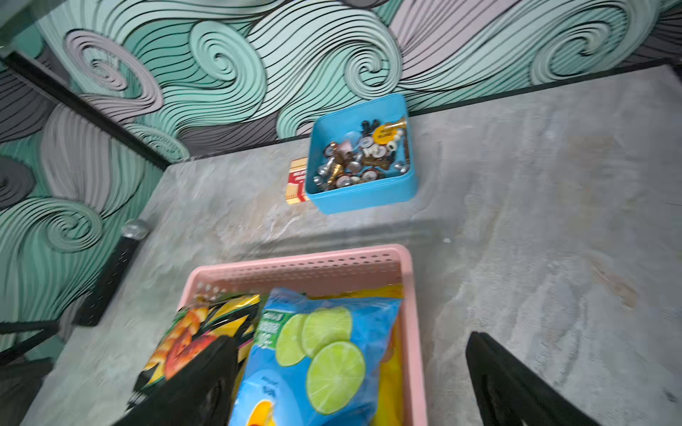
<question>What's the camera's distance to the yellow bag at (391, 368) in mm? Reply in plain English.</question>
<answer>Around 244 mm.</answer>
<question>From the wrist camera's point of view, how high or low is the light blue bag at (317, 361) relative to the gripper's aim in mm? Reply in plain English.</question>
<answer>Moving 99 mm down aligns it.</answer>
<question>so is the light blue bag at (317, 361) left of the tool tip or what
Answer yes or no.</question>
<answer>Yes</answer>
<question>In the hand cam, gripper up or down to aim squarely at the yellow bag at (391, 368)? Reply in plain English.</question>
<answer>Down from the camera's view.</answer>
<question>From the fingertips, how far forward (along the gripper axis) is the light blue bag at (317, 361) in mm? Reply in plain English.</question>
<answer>58 mm or so.</answer>
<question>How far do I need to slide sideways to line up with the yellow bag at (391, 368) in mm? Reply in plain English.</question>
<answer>Just about 43 mm to the right.</answer>
